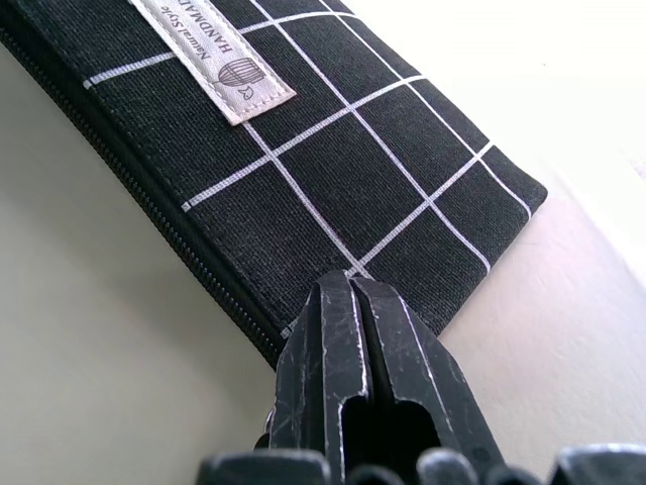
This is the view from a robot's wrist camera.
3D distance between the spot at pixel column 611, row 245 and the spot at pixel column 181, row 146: 17.4 centimeters
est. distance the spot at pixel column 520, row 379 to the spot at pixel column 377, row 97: 10.6 centimeters
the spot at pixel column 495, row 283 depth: 14.6 centimeters
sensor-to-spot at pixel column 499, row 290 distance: 14.5 centimeters
